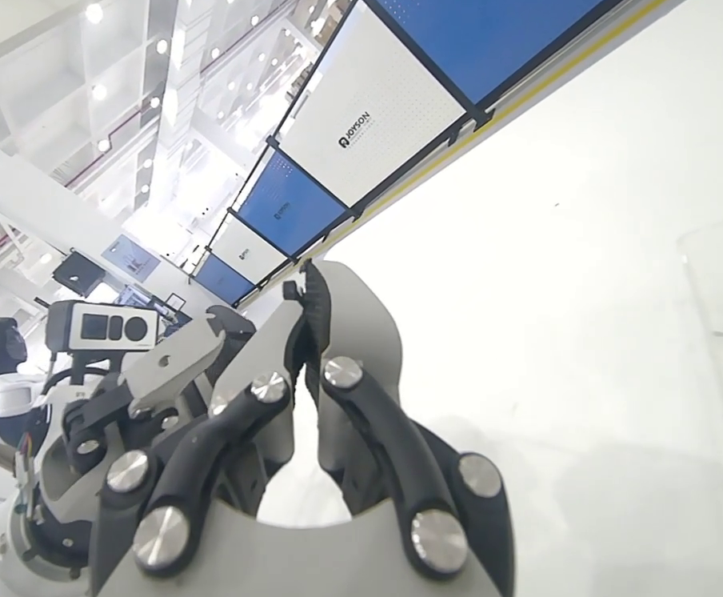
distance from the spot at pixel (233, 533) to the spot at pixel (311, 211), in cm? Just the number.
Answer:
319.2
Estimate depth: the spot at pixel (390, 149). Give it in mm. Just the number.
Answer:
2371
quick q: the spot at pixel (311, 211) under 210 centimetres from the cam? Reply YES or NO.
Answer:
NO
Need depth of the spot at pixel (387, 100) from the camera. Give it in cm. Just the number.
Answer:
209.5
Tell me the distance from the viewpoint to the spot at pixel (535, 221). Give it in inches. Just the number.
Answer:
12.4
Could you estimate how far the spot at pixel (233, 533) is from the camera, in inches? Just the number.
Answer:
2.3
